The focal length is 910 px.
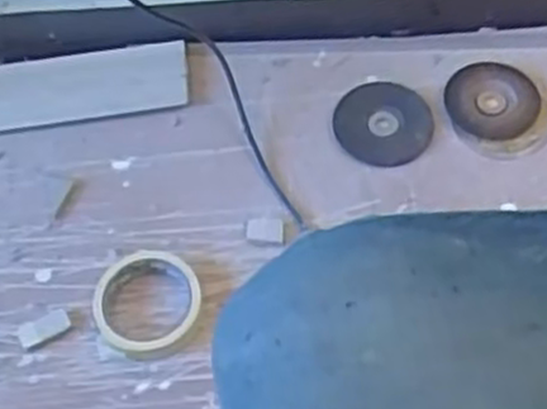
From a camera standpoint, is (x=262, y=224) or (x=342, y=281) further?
(x=262, y=224)

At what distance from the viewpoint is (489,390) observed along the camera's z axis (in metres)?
0.309

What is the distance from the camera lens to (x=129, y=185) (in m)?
0.918

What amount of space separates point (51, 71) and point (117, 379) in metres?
0.356

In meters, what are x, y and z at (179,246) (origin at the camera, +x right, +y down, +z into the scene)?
(-0.091, 0.040, 0.880)

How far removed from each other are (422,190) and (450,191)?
0.096ft

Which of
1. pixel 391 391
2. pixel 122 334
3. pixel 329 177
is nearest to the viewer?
pixel 391 391

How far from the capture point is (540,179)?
2.997 feet

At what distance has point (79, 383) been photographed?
82.1 cm

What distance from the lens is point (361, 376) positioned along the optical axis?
0.308 m

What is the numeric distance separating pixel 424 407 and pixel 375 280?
0.153 feet

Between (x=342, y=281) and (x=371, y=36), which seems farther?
(x=371, y=36)

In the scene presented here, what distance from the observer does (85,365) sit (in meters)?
0.827

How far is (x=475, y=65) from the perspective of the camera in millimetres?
944

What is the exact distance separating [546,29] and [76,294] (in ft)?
1.871

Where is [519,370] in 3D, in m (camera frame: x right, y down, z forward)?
(0.085, 0.057, 0.314)

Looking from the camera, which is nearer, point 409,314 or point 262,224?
point 409,314

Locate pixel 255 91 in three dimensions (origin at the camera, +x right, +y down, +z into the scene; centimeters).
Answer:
(-1.9, -12.0, 96.4)

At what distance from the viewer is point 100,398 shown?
0.810 metres

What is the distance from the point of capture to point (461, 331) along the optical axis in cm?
31.6

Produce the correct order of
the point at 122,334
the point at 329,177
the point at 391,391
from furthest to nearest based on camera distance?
1. the point at 329,177
2. the point at 122,334
3. the point at 391,391

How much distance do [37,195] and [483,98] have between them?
1.519 feet

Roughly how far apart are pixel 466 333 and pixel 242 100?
67.1 cm
